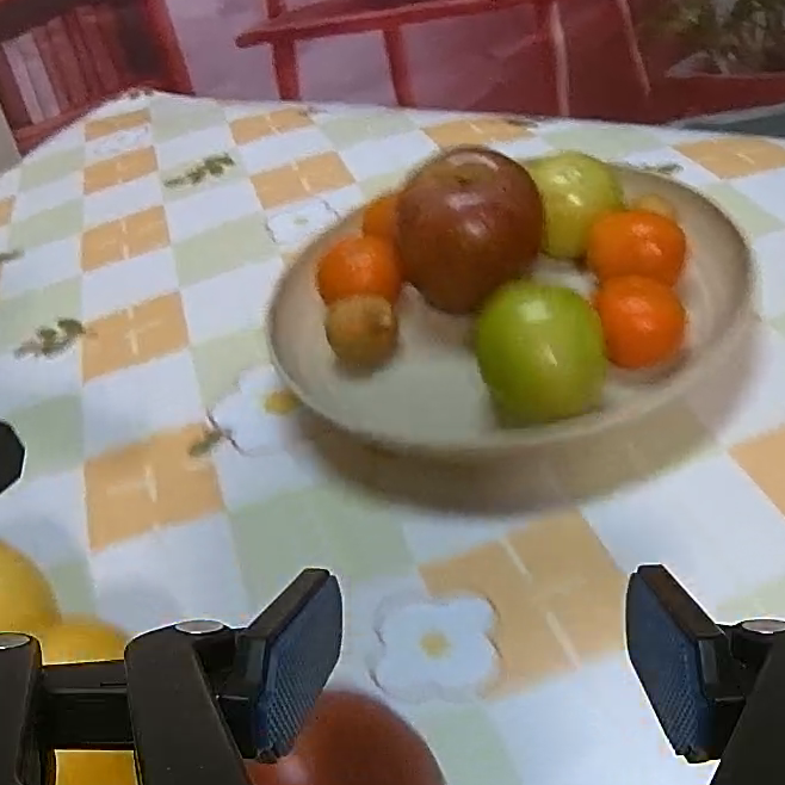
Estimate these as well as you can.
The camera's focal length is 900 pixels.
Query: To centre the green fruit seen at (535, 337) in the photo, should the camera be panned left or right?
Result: right
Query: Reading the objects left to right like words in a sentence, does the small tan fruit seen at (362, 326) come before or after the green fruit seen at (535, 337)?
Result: before
